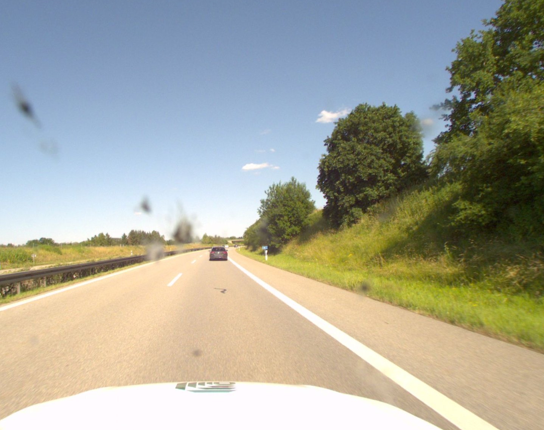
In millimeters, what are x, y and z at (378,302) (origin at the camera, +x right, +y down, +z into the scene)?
(2545, 2199, 9787)

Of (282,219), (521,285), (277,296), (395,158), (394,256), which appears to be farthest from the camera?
(282,219)

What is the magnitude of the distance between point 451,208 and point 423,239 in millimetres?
2310

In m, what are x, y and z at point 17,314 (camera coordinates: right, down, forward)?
(-5.71, 2.19, 7.16)

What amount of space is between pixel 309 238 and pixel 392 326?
31.5 m

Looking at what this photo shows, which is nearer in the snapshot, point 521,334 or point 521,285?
point 521,334

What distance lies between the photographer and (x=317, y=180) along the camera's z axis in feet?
112

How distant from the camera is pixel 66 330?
5916 millimetres

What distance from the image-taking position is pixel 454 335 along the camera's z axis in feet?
21.3

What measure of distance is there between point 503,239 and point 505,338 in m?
9.06

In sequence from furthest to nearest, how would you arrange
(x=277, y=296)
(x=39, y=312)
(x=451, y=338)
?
(x=277, y=296)
(x=39, y=312)
(x=451, y=338)

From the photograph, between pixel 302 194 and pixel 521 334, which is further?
pixel 302 194

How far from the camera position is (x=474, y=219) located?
49.7 feet

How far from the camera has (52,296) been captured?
32.6ft

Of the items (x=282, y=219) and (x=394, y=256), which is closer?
(x=394, y=256)

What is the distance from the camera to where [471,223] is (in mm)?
15915

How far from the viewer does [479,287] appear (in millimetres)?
12272

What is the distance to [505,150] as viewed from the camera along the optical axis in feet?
47.7

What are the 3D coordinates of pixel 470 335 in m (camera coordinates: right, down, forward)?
(3.07, 1.94, 6.50)

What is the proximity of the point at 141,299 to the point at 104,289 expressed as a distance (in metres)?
3.19

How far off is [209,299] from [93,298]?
3.40 metres

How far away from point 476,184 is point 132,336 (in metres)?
13.9

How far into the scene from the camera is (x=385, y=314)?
26.8 feet
